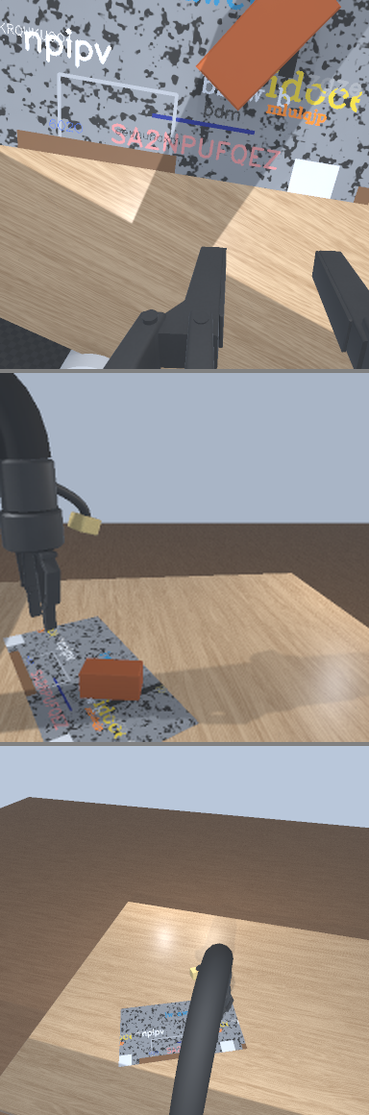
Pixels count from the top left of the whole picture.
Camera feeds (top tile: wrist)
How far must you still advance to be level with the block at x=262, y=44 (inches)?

4.6 in.

